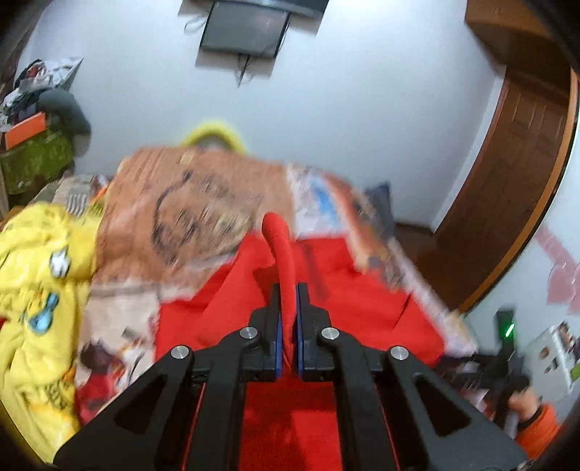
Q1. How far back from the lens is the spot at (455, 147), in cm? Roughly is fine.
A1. 141

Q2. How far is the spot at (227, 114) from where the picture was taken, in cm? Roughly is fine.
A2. 104

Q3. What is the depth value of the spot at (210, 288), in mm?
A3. 365

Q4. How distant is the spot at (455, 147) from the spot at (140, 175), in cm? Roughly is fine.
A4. 210

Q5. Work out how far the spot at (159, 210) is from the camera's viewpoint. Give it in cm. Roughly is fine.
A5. 35

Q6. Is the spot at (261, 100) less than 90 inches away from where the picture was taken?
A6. yes

